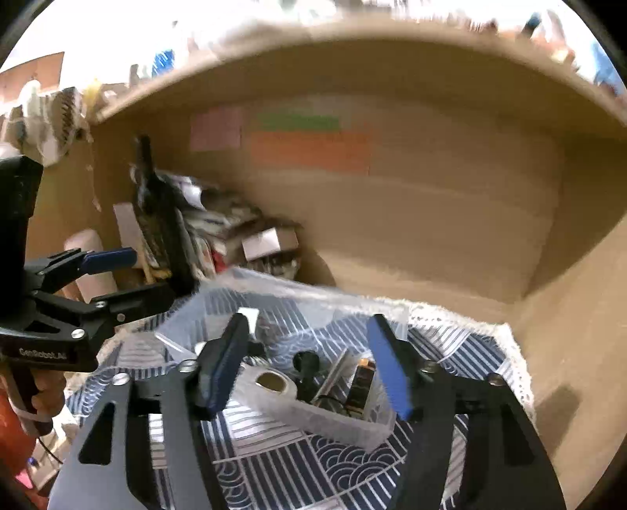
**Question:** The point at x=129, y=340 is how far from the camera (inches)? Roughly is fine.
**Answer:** 11 inches.

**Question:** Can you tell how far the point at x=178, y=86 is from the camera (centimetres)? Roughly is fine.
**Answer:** 18 centimetres.

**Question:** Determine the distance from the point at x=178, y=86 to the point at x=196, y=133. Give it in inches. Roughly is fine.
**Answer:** 11 inches.

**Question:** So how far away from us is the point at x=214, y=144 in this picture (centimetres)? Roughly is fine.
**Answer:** 42 centimetres.

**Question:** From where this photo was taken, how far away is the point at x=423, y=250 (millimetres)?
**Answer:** 350 millimetres.

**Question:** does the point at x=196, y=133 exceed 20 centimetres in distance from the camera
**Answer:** Yes.

